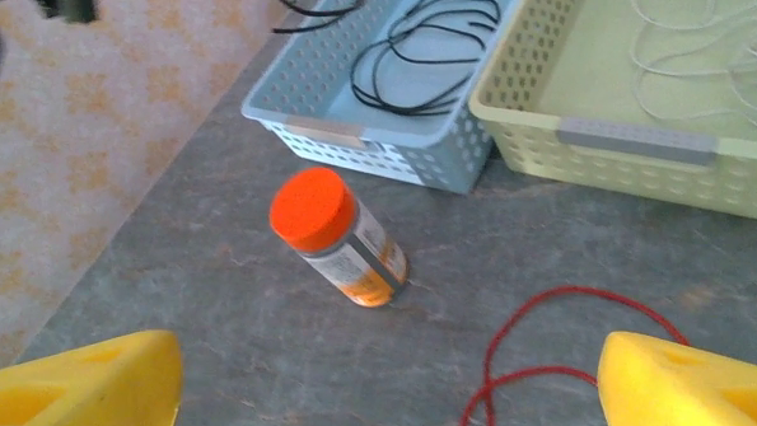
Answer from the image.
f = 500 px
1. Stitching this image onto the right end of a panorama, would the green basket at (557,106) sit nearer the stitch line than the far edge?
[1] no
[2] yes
1
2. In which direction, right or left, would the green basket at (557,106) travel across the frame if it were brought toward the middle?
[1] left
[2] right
1
